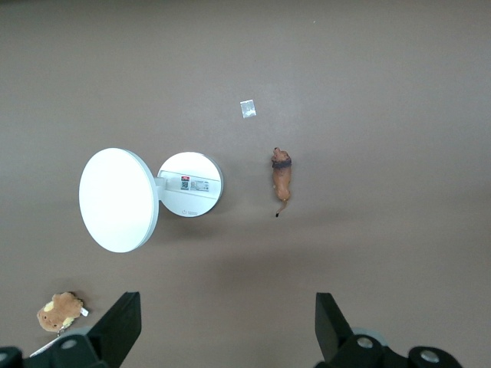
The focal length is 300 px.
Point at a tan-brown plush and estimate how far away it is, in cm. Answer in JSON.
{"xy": [58, 313], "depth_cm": 58.5}
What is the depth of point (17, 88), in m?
0.571
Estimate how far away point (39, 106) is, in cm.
57.3
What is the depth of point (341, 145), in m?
0.556
